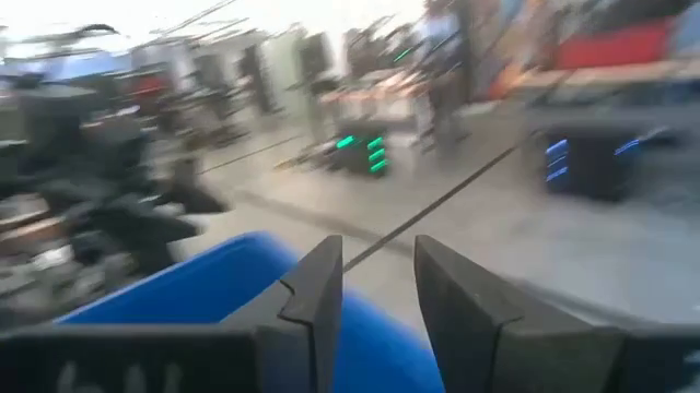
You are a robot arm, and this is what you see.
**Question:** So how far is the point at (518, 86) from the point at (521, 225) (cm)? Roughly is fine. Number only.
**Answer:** 112

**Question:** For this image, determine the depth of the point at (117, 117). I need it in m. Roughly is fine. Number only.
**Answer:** 0.39

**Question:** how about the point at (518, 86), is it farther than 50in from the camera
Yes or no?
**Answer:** yes

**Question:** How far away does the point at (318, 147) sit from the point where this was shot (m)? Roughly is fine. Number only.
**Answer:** 5.02

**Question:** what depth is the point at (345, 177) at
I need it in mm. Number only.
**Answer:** 3970

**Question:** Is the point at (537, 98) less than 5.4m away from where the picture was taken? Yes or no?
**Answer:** yes

